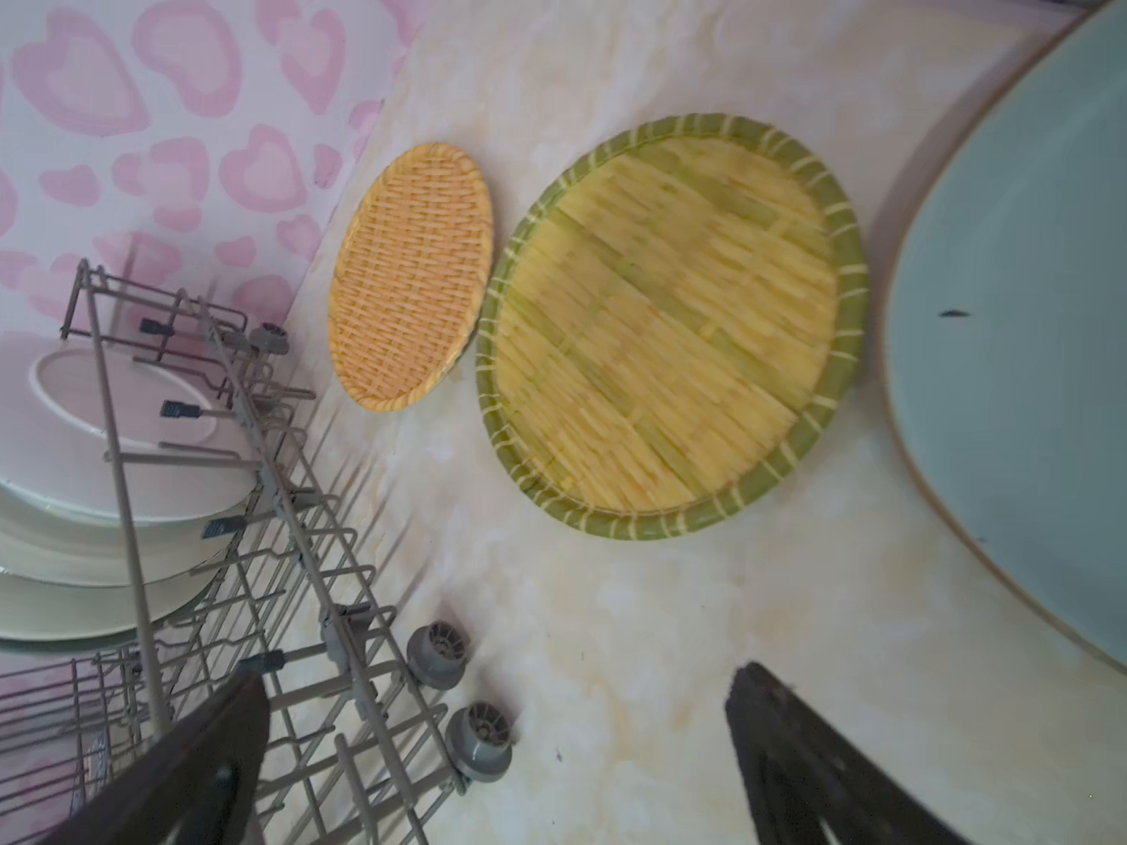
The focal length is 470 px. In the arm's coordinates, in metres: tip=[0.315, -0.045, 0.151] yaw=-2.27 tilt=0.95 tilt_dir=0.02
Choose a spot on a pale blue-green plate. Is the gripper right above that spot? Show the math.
Pale blue-green plate: pixel (1051, 367)
Spot straight below the gripper: (718, 604)
Error right in the picture ~ 0.104 m
Error up in the picture ~ 0.075 m
Picture right, in the arm's axes = (cos(yaw), sin(yaw)) = (cos(-2.27), sin(-2.27)) = (-0.644, -0.765)
Picture up, in the arm's axes = (-sin(yaw), cos(yaw)) = (0.765, -0.644)
Move = error right * picture right + error up * picture up = 0.104 * (-0.644, -0.765) + 0.075 * (0.765, -0.644) = (-0.010, -0.128) m
Target = tip + move = (0.315, -0.045) + (-0.010, -0.128) = (0.305, -0.173) m
Length of the move = sqrt((-0.010)**2 + (-0.128)**2) = 0.128 m
Lined up (within 0.02 m)? 0.128 >= 0.02, so no
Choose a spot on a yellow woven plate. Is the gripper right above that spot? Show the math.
Yellow woven plate: pixel (670, 322)
Spot straight below the gripper: (718, 604)
Error right in the picture ~ -0.006 m
Error up in the picture ~ 0.115 m
Picture right, in the arm's axes = (cos(yaw), sin(yaw)) = (cos(-2.27), sin(-2.27)) = (-0.644, -0.765)
Picture up, in the arm's axes = (-sin(yaw), cos(yaw)) = (0.765, -0.644)
Move = error right * picture right + error up * picture up = -0.006 * (-0.644, -0.765) + 0.115 * (0.765, -0.644) = (0.092, -0.069) m
Target = tip + move = (0.315, -0.045) + (0.092, -0.069) = (0.407, -0.114) m
Length of the move = sqrt(0.092**2 + (-0.069)**2) = 0.115 m
Lined up (within 0.02 m)? 0.115 >= 0.02, so no
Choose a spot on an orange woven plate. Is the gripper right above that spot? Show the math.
Orange woven plate: pixel (410, 275)
Spot straight below the gripper: (718, 604)
Error right in the picture ~ -0.193 m
Error up in the picture ~ 0.201 m
Picture right, in the arm's axes = (cos(yaw), sin(yaw)) = (cos(-2.27), sin(-2.27)) = (-0.644, -0.765)
Picture up, in the arm's axes = (-sin(yaw), cos(yaw)) = (0.765, -0.644)
Move = error right * picture right + error up * picture up = -0.193 * (-0.644, -0.765) + 0.201 * (0.765, -0.644) = (0.278, 0.018) m
Target = tip + move = (0.315, -0.045) + (0.278, 0.018) = (0.593, -0.027) m
Length of the move = sqrt(0.278**2 + 0.018**2) = 0.279 m
Lined up (within 0.02 m)? 0.279 >= 0.02, so no
